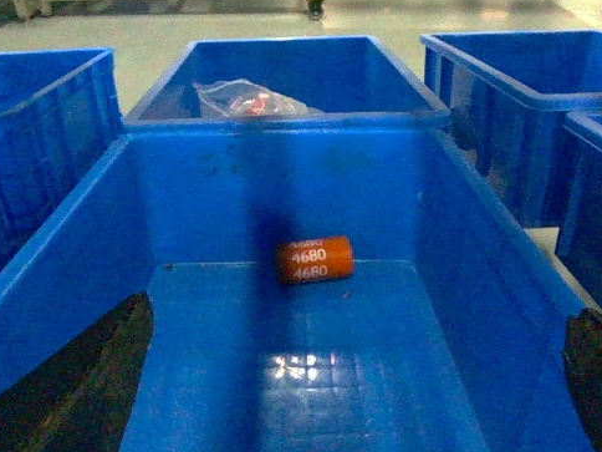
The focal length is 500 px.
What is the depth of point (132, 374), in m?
0.089
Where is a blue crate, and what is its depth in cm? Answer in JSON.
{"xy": [462, 399], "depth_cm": 40.6}
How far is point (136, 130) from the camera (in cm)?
52.3
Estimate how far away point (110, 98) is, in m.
0.923
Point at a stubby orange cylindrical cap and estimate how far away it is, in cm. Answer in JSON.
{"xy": [317, 259], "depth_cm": 52.6}
